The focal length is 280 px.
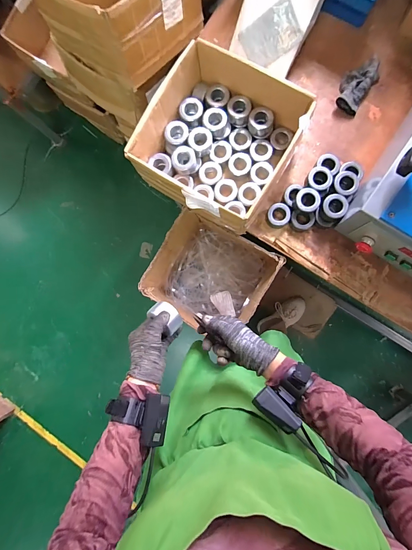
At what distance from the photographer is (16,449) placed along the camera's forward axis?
147.9 centimetres

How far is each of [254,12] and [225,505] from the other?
0.996 metres

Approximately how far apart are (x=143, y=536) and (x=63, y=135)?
172.8cm

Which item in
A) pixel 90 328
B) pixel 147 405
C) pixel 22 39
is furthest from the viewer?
pixel 90 328

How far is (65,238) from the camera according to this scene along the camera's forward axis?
152.7 cm

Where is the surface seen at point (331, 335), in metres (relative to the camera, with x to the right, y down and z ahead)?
(0.596, 0.285, 1.319)

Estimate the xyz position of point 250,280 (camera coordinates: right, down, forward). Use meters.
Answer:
(0.154, 0.018, 0.973)

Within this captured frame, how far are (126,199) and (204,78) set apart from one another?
846mm

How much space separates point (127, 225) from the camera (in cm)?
146.1

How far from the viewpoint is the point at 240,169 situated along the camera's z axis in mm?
747

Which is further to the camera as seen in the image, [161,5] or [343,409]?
[161,5]

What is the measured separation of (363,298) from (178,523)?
68.1 cm

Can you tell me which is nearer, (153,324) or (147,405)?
(147,405)

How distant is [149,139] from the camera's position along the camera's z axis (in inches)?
26.94

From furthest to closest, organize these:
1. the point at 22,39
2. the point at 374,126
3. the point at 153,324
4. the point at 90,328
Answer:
the point at 90,328
the point at 22,39
the point at 374,126
the point at 153,324

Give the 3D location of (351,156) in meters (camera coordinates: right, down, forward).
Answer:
(0.395, -0.323, 0.753)

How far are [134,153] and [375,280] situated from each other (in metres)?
0.688

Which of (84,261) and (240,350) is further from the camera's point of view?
(84,261)

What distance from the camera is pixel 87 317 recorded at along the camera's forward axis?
1.477m

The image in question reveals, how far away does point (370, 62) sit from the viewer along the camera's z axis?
0.723m

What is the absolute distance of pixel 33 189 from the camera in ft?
5.026

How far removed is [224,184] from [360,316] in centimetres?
98.2

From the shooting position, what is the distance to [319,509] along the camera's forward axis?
0.773ft
